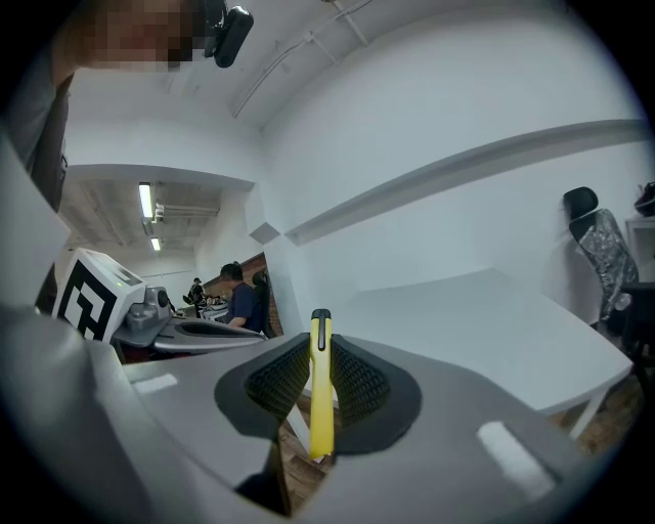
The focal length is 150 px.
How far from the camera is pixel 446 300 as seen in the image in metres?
0.67

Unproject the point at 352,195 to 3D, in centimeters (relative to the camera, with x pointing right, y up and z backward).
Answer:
(19.0, 46.4, -107.7)

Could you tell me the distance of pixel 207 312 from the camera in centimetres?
201.4

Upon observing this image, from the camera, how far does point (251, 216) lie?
1.61 metres

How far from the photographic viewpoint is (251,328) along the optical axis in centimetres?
119.8

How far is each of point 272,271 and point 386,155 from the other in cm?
155.7

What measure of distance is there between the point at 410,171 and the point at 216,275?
430.4cm

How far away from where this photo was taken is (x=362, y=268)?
4.130ft

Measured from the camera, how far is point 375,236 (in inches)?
45.94

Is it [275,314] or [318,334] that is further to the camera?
[275,314]

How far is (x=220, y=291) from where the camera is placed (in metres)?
3.41

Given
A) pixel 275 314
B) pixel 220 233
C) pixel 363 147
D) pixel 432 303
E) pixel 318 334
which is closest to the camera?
pixel 318 334

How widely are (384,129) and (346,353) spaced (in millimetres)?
1306

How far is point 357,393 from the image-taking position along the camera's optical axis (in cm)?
6.8

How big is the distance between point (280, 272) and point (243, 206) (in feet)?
4.70

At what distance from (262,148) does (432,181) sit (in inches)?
76.78

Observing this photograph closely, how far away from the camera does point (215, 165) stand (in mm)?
1174

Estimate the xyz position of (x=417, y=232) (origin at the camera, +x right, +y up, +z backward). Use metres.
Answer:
(0.628, 0.184, -0.977)

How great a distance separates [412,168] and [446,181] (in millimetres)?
263

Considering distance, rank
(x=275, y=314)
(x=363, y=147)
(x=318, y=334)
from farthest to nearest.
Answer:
1. (x=275, y=314)
2. (x=363, y=147)
3. (x=318, y=334)

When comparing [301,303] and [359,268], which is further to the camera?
[301,303]

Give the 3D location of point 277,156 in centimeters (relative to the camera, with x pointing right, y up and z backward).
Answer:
(-55.6, 117.8, -153.1)

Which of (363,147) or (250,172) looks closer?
(363,147)
